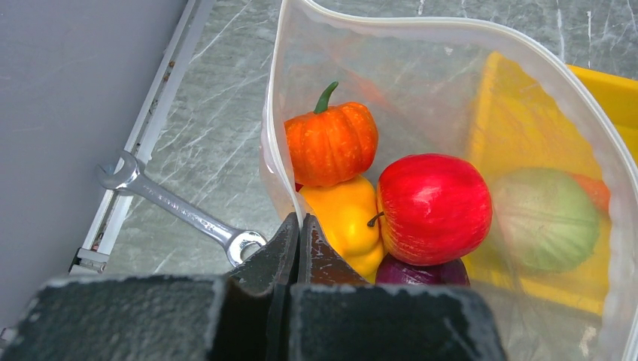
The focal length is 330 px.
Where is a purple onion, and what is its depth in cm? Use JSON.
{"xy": [421, 272], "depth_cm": 22.3}
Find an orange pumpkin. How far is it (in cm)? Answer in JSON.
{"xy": [331, 143], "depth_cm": 22.7}
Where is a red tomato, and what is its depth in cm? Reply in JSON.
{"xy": [434, 207], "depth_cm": 19.5}
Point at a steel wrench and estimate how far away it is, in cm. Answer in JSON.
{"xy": [173, 207], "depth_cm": 35.7}
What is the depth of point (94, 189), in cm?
38.2
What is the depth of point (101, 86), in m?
0.362
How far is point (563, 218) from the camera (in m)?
0.274
